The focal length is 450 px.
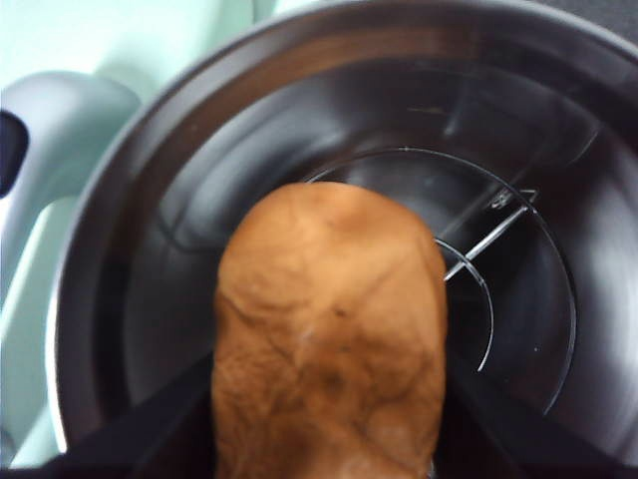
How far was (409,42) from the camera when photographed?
120 millimetres

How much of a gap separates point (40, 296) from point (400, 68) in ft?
0.43

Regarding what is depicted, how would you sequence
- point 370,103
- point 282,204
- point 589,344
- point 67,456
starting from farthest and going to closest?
point 589,344 > point 370,103 > point 282,204 > point 67,456

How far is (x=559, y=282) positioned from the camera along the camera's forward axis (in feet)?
0.54

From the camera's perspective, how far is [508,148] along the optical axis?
0.15m

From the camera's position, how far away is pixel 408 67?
4.94 inches

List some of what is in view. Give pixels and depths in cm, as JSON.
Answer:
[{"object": "potato", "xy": [329, 334], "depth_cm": 7.9}]

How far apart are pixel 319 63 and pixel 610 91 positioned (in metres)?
0.08

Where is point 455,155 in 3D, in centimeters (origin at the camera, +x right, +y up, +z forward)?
(4.1, 2.7, 14.6)

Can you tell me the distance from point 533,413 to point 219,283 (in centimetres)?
6.2

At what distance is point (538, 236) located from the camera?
0.551 ft

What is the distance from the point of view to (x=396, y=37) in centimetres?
11.9

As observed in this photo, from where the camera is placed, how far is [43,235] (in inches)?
5.54

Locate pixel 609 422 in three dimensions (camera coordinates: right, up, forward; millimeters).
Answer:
(89, -58, 142)

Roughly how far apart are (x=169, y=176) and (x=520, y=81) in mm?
102

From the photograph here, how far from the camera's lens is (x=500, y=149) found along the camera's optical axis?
5.89 inches

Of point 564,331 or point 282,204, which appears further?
point 564,331

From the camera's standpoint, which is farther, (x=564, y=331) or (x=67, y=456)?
(x=564, y=331)
